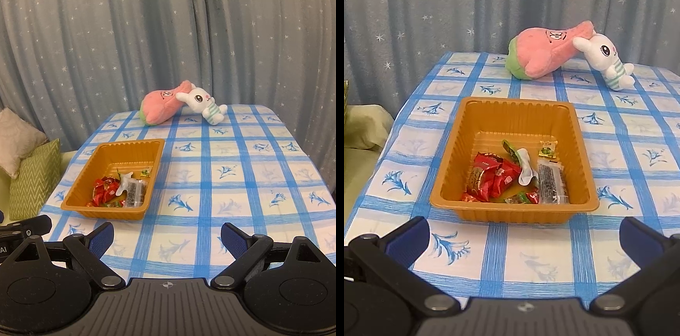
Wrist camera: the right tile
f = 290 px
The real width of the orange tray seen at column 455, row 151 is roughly 9in.
